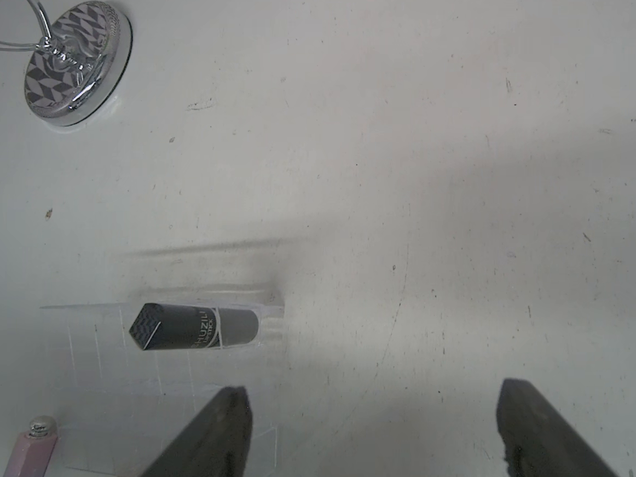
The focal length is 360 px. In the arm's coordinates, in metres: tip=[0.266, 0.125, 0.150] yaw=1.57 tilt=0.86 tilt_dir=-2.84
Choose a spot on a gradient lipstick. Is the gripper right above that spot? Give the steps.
Gradient lipstick: pixel (27, 464)
Spot straight below the gripper: (432, 359)
Error right in the picture ≈ -0.316 m
Error up in the picture ≈ -0.078 m
Picture right, in the arm's axes = (cos(yaw), sin(yaw)) = (cos(1.57), sin(1.57)) = (0.001, 1.000)
Picture up, in the arm's axes = (-sin(yaw), cos(yaw)) = (-1.000, 0.001)
Move = error right * picture right + error up * picture up = -0.316 * (0.001, 1.000) + (-0.078) * (-1.000, 0.001) = (0.078, -0.316) m
Goal = tip + move = (0.266, 0.125) + (0.078, -0.316) = (0.344, -0.191) m
Length of the move = sqrt(0.078^2 + (-0.316)^2) = 0.325 m
Lined up (within 0.02 m)? 0.325 >= 0.02, so no
